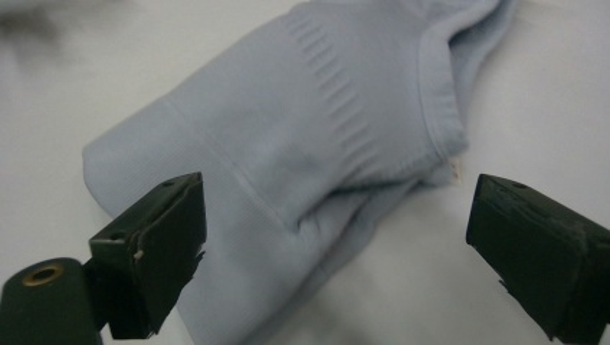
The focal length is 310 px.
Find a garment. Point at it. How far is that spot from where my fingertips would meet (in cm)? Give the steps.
Where the fingertips would meet: pixel (329, 190), depth ≈ 11.2 cm
Garment: pixel (314, 121), depth ≈ 14.0 cm
Forward = object depth − fingertip depth = 14.0 − 11.2 = 2.8 cm
Right of the fingertips ≈ -0.4 cm
Down from the fingertips ≈ -2.9 cm
Straight-line distance = √(forward² + right² + down²) = √(2.8² + (-0.4)² + (-2.9)²) = 4.1 cm
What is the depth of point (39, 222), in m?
0.181
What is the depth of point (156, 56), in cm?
27.2
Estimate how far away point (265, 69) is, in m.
0.150
